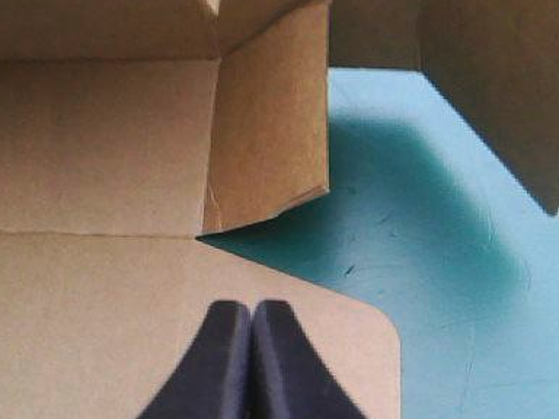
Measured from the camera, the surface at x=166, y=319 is 13.3 inches away.
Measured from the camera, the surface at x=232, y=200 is 13.4 inches away.
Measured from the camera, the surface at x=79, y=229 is 14.2 inches away.
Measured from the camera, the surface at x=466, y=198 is 13.8 inches away.
